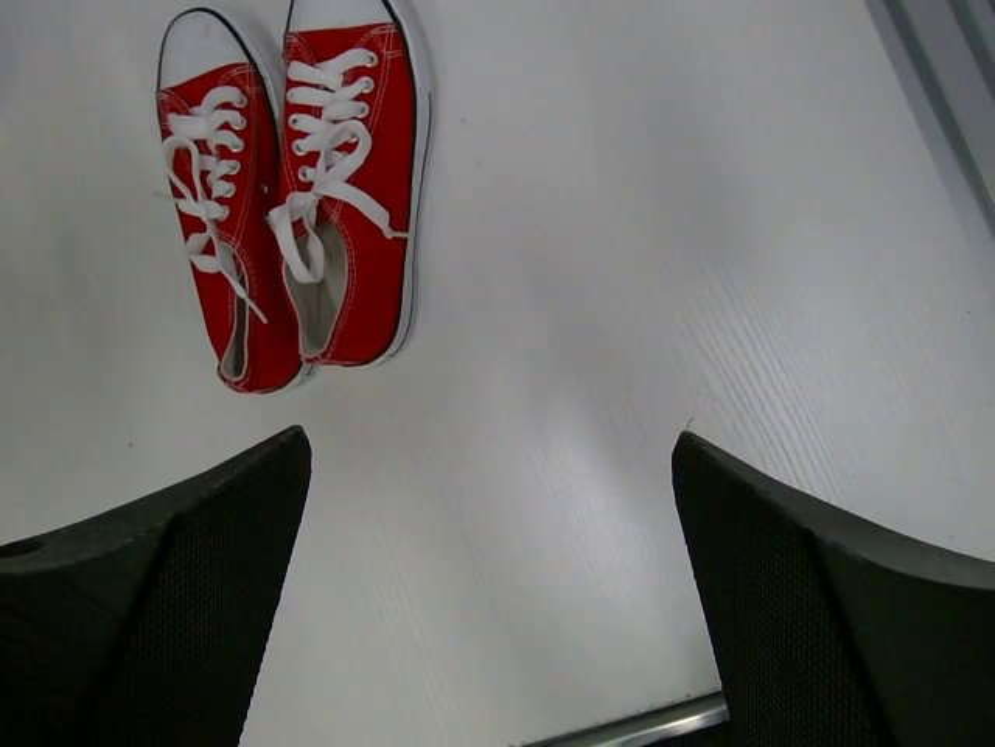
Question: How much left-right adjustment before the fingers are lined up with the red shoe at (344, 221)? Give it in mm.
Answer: Left by 85 millimetres

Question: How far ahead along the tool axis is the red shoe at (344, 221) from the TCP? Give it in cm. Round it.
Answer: 20 centimetres

